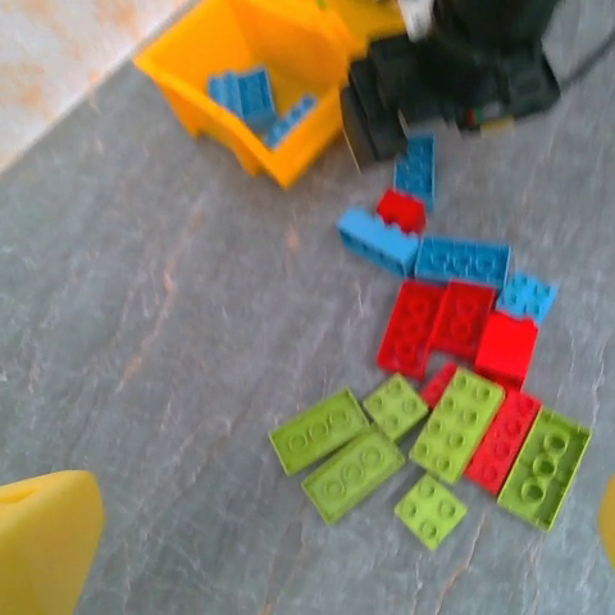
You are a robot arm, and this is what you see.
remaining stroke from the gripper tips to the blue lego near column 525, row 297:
24 cm
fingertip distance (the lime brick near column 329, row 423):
25 cm
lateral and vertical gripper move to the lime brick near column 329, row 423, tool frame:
left 1 cm and down 15 cm
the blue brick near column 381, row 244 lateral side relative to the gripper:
right
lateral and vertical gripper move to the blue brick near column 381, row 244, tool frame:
right 2 cm and down 5 cm
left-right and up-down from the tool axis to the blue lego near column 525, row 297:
right 12 cm and down 7 cm
